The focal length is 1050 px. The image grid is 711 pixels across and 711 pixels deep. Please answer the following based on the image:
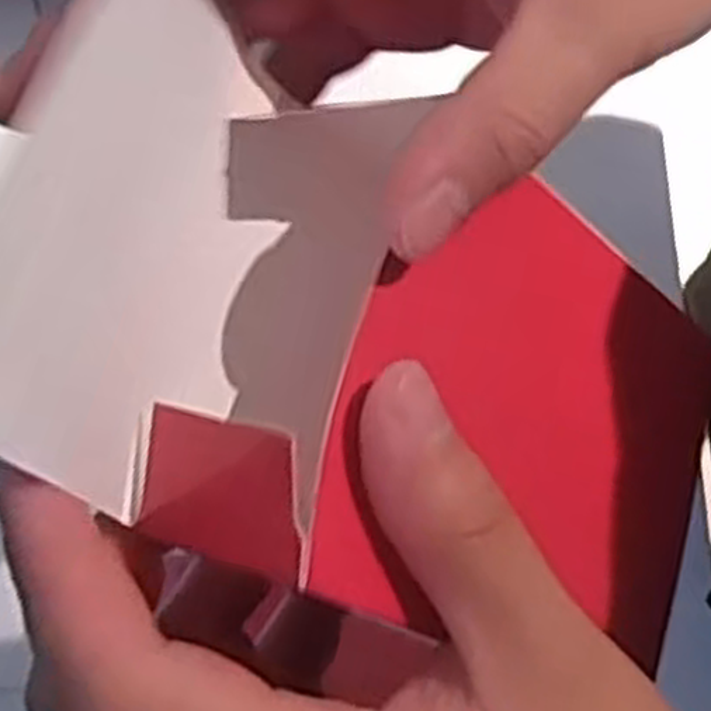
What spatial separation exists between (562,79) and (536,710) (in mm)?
105

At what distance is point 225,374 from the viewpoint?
21.5cm

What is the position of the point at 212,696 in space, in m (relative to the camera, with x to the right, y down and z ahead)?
(-0.019, 0.048, 0.172)

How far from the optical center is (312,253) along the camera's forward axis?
0.23 m

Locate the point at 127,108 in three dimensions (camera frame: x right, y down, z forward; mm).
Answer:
(-42, -46, 200)

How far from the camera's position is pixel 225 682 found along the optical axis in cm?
17.4

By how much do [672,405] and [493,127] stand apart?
0.371ft

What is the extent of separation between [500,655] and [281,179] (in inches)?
4.06

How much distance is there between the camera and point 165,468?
0.664ft

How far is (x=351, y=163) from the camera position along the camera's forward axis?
0.23 m

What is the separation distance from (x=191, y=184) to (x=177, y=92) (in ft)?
0.06

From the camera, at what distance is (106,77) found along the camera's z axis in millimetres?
197

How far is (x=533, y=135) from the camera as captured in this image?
178 millimetres

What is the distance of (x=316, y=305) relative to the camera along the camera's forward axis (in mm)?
230

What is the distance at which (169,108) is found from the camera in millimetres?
206

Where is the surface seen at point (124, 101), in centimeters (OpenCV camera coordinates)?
(-4.2, -4.7, 19.9)
